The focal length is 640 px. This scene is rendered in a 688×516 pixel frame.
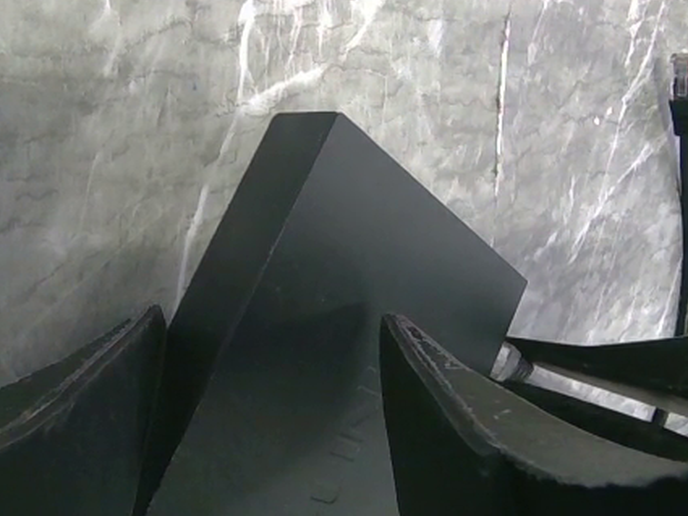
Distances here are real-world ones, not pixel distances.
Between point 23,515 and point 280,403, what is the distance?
0.252 feet

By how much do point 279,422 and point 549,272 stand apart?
16.0 centimetres

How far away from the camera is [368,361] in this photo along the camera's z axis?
0.544 ft

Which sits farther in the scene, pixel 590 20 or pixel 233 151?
pixel 590 20

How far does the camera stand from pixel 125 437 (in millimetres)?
120

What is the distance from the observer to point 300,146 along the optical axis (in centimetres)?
15.0

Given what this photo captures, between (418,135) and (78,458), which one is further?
(418,135)

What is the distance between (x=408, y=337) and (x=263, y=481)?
5.3cm

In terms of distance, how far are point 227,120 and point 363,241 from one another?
0.148ft

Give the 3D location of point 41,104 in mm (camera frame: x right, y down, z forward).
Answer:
(-62, -32, 125)

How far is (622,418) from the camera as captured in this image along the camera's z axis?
19.4 cm

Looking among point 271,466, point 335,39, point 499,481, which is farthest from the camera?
point 335,39

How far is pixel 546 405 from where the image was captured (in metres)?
0.215

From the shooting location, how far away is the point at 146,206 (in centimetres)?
14.5

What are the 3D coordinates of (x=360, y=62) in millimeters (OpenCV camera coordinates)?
(4, -56, 182)

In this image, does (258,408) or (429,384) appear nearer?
(429,384)

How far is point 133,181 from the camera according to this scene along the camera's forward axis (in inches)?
5.57

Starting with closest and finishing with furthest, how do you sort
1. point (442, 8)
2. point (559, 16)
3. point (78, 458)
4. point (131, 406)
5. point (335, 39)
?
point (78, 458) → point (131, 406) → point (335, 39) → point (442, 8) → point (559, 16)

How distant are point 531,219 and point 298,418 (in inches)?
5.60

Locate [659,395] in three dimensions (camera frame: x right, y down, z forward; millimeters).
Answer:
(88, 39, 185)

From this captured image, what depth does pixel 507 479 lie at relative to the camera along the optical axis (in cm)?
6.5

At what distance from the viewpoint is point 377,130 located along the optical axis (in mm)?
191

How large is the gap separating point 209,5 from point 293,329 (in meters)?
0.079
